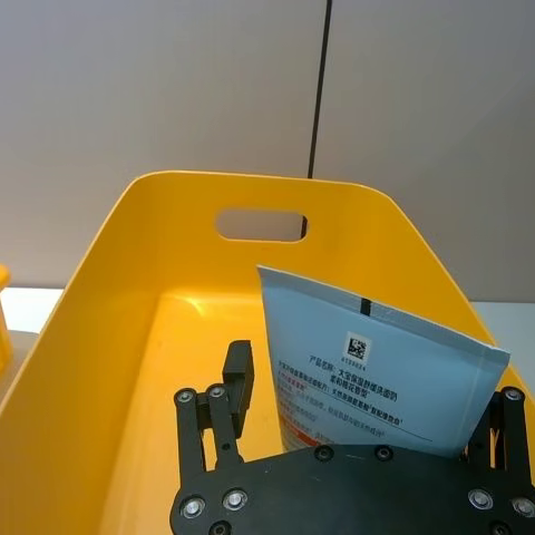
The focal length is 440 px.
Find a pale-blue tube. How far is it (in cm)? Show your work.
Position in the image: (377, 357)
Endpoints: (270, 355), (477, 421)
Span in pixels = sqrt((477 - 270)^2 + (421 - 355)^2) = 217 px
Physical span: about 6.7 cm
Distance from the camera = focal length * physical span / span in pixels = 440 * 6.7 / 217 = 13.6 cm
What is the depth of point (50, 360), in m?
0.18
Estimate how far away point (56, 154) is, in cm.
35.1
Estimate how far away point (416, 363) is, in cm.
12.1
